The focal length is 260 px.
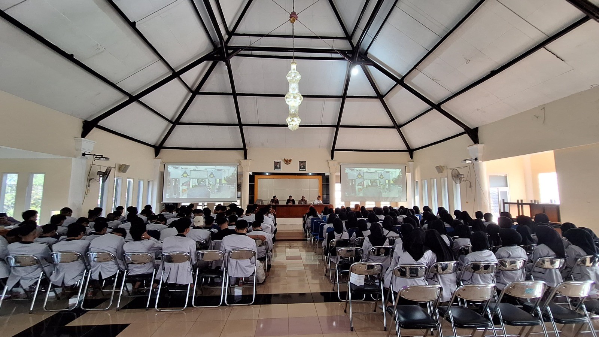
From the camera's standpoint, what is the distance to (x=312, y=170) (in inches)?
512

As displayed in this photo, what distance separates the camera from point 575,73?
17.7ft

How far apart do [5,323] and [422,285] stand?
4966 millimetres

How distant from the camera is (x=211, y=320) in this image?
336 cm

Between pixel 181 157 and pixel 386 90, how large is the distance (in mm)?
9702

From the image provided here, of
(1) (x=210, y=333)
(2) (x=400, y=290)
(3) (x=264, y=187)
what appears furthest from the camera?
(3) (x=264, y=187)

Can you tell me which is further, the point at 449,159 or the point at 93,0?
the point at 449,159

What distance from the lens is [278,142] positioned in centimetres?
1269

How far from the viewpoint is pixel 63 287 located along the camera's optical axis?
3.92m

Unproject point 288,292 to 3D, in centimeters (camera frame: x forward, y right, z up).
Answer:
(432, -19, -208)

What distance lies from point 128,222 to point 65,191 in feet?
10.1

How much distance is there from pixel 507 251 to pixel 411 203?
10.4 metres

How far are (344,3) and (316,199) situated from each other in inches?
373

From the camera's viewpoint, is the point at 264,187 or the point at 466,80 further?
the point at 264,187

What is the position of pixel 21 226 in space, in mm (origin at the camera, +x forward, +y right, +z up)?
(3652, -3930, -819)

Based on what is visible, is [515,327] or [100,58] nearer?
[515,327]

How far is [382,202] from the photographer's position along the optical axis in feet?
45.4

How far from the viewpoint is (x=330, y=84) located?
9.94m

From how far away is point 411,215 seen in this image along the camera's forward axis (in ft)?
23.9

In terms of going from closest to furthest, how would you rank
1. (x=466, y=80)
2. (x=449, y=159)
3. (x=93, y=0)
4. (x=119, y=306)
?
(x=119, y=306), (x=93, y=0), (x=466, y=80), (x=449, y=159)

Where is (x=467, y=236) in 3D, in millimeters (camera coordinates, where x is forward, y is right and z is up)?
(4414, 2866, -1156)

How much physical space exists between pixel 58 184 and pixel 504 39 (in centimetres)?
1190

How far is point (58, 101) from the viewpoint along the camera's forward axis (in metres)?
6.45
